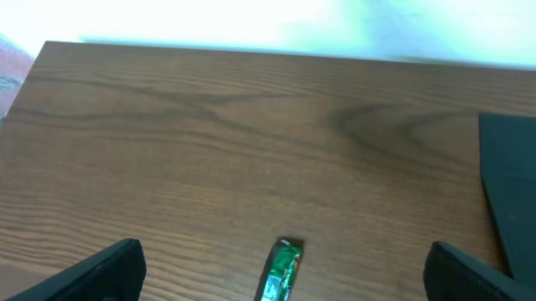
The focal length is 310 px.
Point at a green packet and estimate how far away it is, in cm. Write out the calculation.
Position in the image: (282, 264)
Edge pixels: (262, 274), (293, 284)
Apparent span = √((293 − 262)² + (284 − 274)²) = 33 px
Actual span ≈ 3.5 cm
Depth = focal length × actual span / apparent span = 310 × 3.5 / 33 = 32.9 cm
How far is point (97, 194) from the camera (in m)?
0.414
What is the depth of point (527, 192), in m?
0.327
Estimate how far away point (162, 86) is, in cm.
46.3
